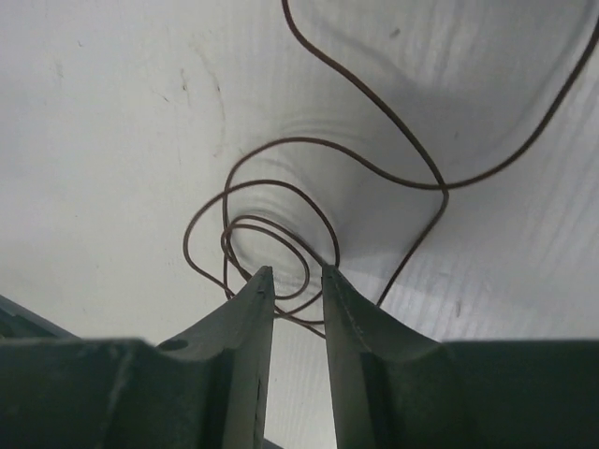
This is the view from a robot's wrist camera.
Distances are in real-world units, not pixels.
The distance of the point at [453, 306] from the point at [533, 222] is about 44 millimeters.
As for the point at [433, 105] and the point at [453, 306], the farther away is the point at [453, 306].
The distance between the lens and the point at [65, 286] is 284 millimeters.
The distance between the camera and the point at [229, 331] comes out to 82 millimeters.
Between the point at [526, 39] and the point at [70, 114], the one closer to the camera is the point at [526, 39].
